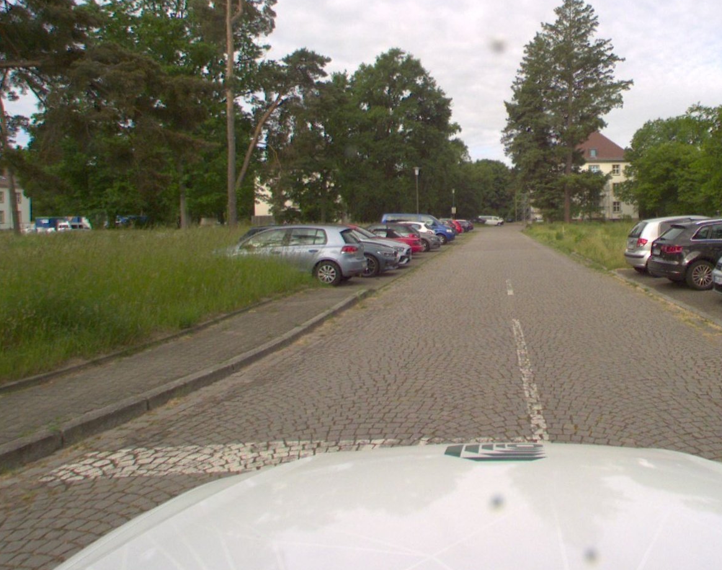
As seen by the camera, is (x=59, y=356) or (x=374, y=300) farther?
(x=374, y=300)

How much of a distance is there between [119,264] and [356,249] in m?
6.52

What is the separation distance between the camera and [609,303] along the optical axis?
33.6 ft

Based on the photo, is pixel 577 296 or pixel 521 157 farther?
pixel 521 157

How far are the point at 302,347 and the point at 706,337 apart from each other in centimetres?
525

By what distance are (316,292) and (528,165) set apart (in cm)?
6804

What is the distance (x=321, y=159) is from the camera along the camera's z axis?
71.9 metres

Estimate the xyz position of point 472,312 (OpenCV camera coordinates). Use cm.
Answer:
(190, 45, 1001)

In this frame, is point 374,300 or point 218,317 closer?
point 218,317

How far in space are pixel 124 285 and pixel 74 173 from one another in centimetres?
8096

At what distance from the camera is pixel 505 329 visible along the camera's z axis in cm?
827

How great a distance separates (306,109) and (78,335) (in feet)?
189

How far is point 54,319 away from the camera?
7.45m

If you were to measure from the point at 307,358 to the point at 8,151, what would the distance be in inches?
514

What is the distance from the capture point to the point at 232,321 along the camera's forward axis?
32.0ft

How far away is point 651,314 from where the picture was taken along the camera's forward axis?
906 cm

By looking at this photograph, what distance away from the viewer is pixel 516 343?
7.19 meters

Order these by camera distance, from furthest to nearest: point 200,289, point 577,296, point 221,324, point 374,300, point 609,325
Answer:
point 374,300
point 577,296
point 200,289
point 221,324
point 609,325

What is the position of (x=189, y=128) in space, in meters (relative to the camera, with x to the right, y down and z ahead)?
(-4.36, -4.15, 16.82)

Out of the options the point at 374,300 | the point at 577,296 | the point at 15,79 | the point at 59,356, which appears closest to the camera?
the point at 59,356

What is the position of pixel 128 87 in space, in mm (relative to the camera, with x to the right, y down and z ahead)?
(-5054, -4455, 14521)

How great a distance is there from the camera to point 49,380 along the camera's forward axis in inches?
266

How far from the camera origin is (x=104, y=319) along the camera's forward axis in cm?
793
